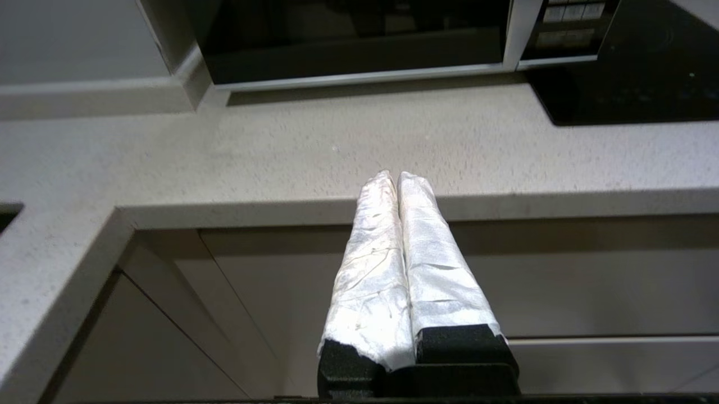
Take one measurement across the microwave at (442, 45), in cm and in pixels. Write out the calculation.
Physical span ≈ 47.9 cm
Edges: (199, 45), (601, 45)
Apparent span = 601 - 199 = 402 px
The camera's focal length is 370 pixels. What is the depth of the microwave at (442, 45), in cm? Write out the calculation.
Distance from the camera = focal length × physical span / apparent span = 370 × 47.9 / 402 = 44.1 cm
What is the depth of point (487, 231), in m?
0.420
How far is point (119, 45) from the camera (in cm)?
44.3
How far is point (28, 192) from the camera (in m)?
0.402
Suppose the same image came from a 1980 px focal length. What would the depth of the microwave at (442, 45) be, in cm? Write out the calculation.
Distance from the camera = focal length × physical span / apparent span = 1980 × 47.9 / 402 = 235.9 cm
